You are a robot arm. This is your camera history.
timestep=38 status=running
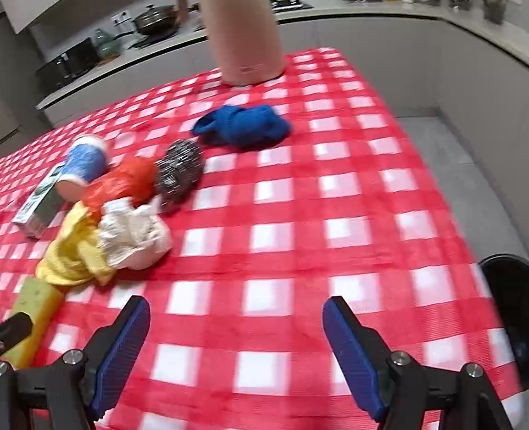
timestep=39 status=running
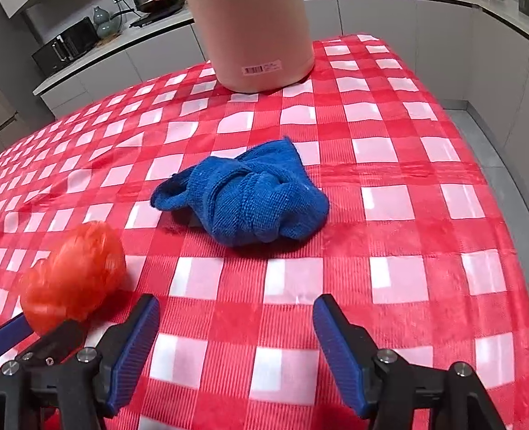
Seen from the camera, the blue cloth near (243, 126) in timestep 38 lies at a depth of 0.308 m.
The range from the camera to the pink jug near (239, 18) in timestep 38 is 0.372 m.
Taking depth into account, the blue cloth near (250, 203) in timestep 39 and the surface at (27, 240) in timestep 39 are 0.288 m apart.
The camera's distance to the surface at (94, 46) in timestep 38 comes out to 1.687 m.
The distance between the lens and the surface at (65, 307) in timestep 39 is 0.140 m.
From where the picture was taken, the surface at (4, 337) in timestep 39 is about 0.120 m away.
